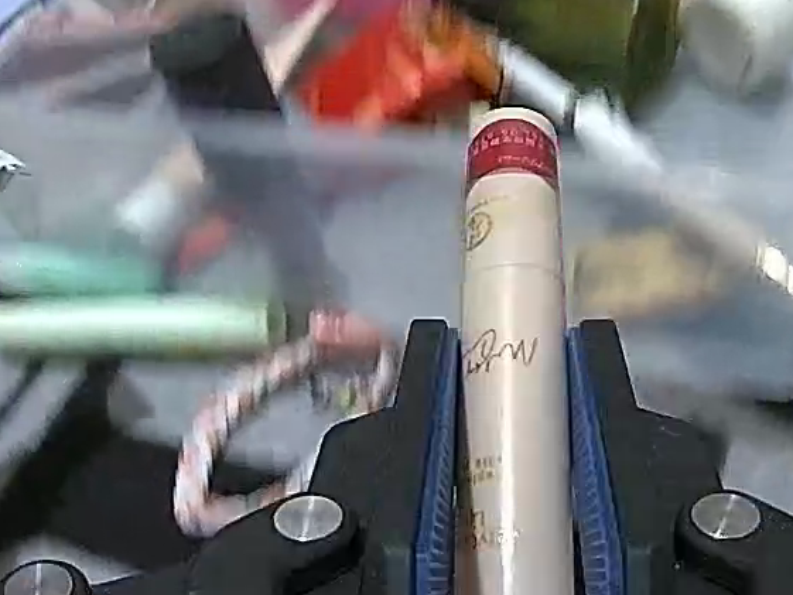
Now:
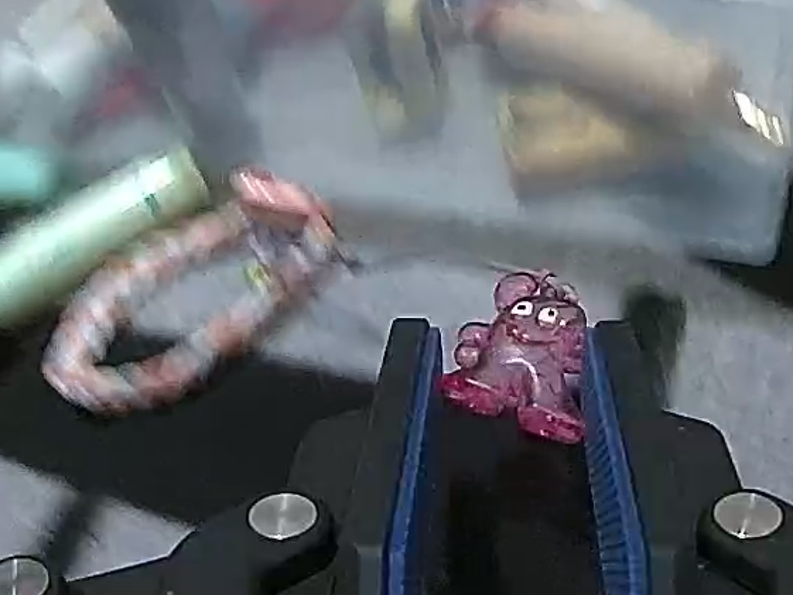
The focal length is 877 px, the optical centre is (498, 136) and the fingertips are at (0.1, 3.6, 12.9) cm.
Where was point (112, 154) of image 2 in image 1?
[198, 293]
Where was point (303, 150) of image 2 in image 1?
[371, 286]
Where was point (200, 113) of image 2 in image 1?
[279, 260]
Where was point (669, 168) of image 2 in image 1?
[713, 316]
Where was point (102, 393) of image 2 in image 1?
[214, 524]
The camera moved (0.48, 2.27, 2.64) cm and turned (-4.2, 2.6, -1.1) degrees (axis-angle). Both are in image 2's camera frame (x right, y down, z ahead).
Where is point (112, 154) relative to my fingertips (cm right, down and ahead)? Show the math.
In image 1: (198, 293)
Lens distortion: too large to triangulate
Depth by eye ≈ 21.8 cm
Right of the camera ≈ -10.3 cm
Down from the camera ≈ 0.5 cm
From the fingertips = (right, down, depth) - fingertips = (-10.3, 0.5, 21.8) - (0.1, 3.6, 12.9) = (-10.4, -3.1, 8.9) cm
Is that point where the fingertips would close? no
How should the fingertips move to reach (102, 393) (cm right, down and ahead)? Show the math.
In image 1: (214, 524)
Lens distortion: too large to triangulate
Depth by eye ≈ 16.0 cm
Right of the camera ≈ -8.1 cm
Down from the camera ≈ 5.2 cm
From the fingertips = (right, down, depth) - fingertips = (-8.1, 5.2, 16.0) - (0.1, 3.6, 12.9) = (-8.2, 1.6, 3.1) cm
Is that point where the fingertips would close? no
